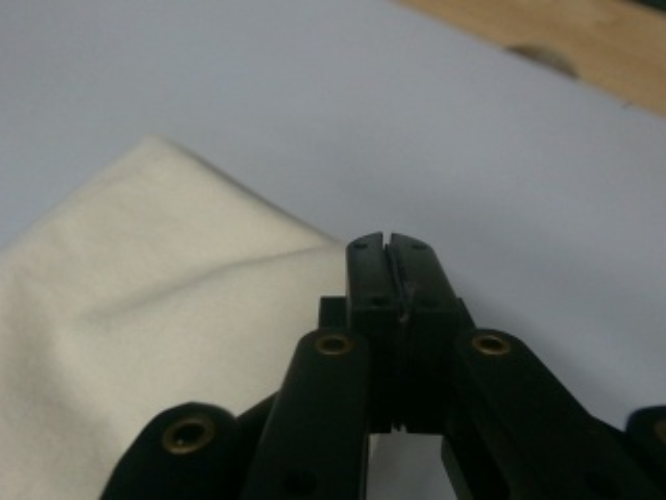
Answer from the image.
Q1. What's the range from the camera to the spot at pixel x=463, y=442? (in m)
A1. 0.071

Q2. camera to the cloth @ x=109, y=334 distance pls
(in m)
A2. 0.167

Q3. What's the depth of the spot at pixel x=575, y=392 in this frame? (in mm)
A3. 147

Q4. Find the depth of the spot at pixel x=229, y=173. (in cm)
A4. 19.6

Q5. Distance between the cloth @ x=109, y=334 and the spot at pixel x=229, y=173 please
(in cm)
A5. 8.0

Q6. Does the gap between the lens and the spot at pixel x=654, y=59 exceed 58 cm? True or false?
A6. false

